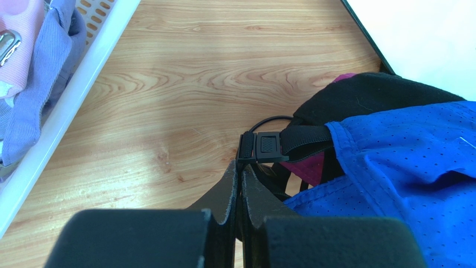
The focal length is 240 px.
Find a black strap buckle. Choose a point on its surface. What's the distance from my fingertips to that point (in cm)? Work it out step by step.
Where the fingertips would meet: at (240, 167), depth ~ 14.9 cm
Black strap buckle: at (261, 152), depth ~ 14.0 cm
Forward = object depth - fingertip depth = 14.0 - 14.9 = -0.9 cm
Right of the fingertips ~ 1.3 cm
Down from the fingertips ~ -1.0 cm
Distance = sqrt(forward**2 + right**2 + down**2) = sqrt((-0.9)**2 + 1.3**2 + (-1.0)**2) = 1.9 cm
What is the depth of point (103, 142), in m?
0.274
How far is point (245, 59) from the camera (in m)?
0.332
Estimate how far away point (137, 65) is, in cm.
28.5
